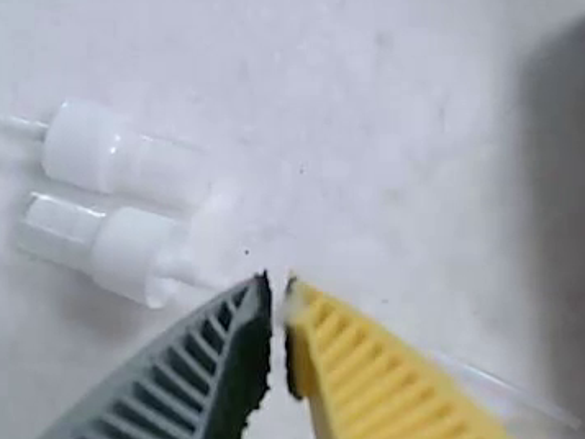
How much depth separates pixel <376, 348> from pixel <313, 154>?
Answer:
13.6 cm.
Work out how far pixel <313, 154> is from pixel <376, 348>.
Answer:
14.3 cm.
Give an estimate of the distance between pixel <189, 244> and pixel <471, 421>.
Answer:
15.3 cm.
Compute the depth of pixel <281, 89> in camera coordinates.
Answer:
27.2 cm.
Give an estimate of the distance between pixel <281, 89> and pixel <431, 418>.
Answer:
18.6 cm.
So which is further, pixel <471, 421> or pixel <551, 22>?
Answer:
Pixel <551, 22>.
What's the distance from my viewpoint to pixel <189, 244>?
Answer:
24.2 cm.
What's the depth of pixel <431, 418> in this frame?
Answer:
10.4 cm.
